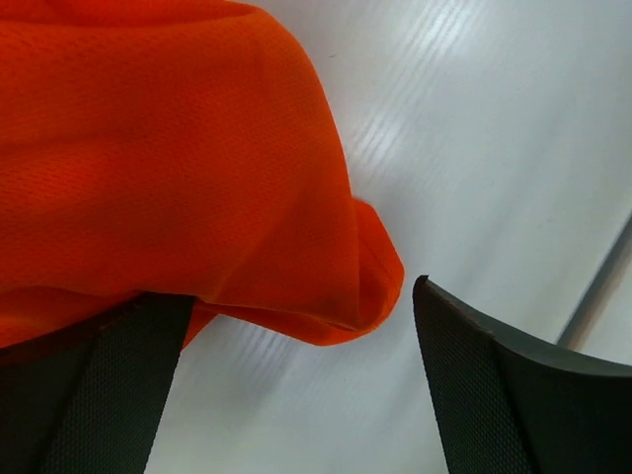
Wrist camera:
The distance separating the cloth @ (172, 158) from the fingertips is 72 mm.
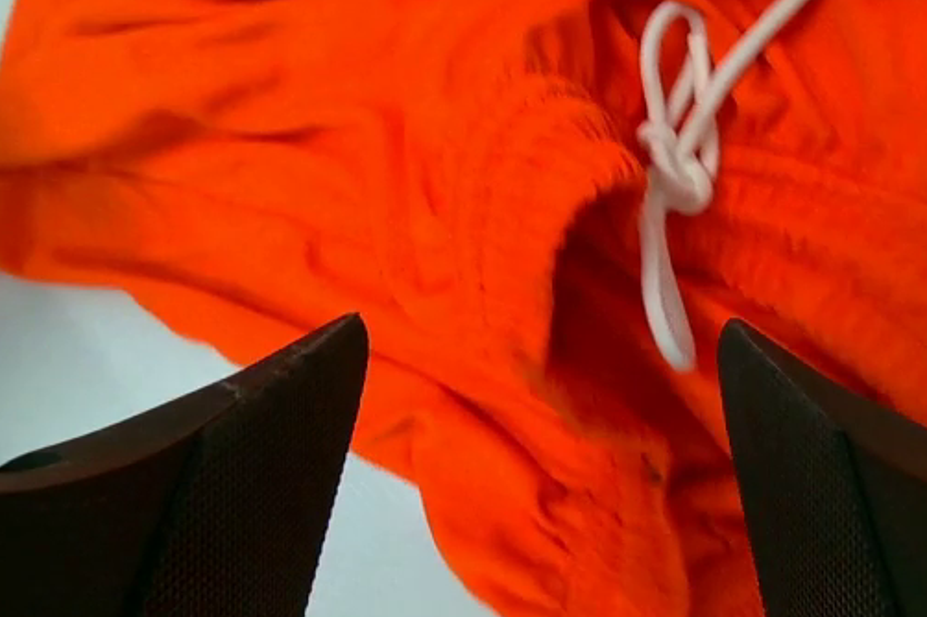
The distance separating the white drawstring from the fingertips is 104 mm.
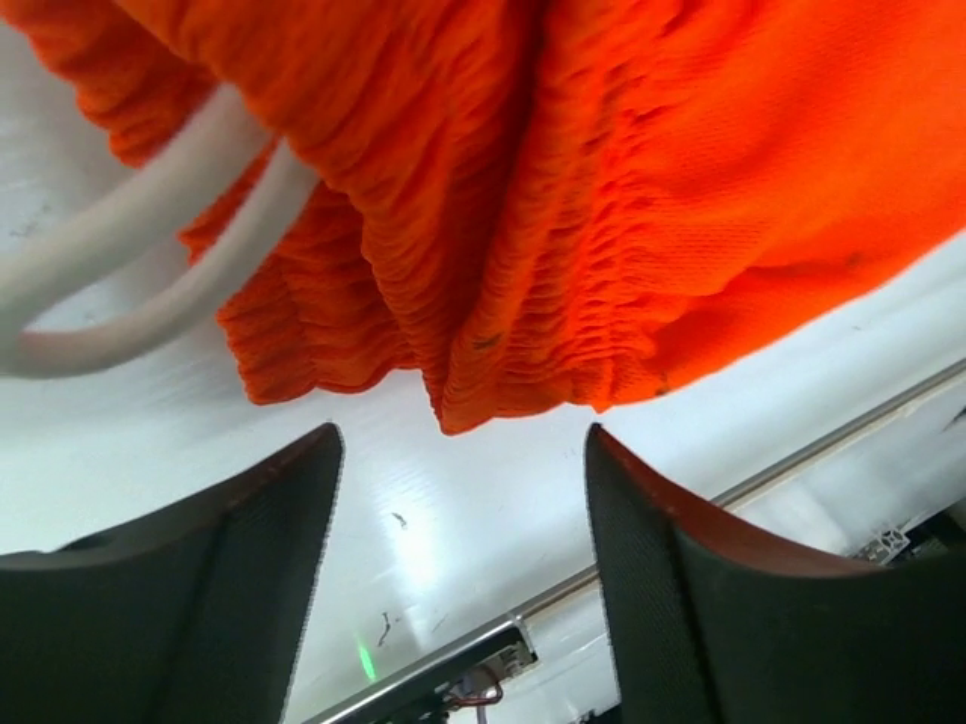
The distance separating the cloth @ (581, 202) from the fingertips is 68 mm.
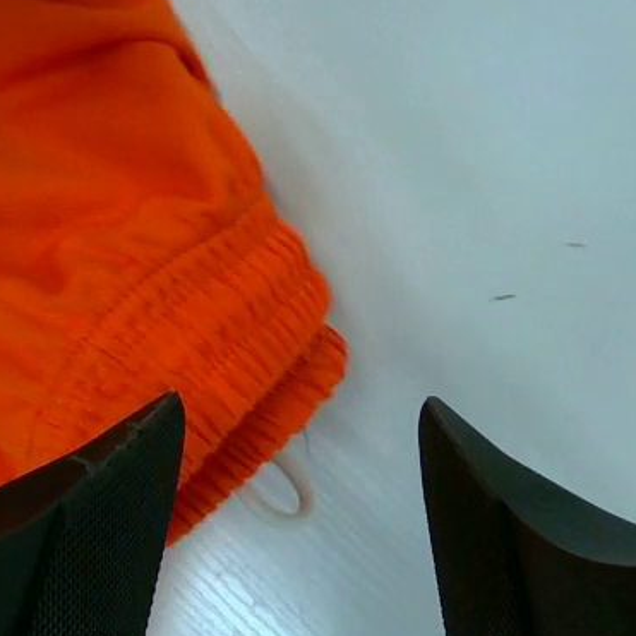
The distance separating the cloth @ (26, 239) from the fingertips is 122 mm.
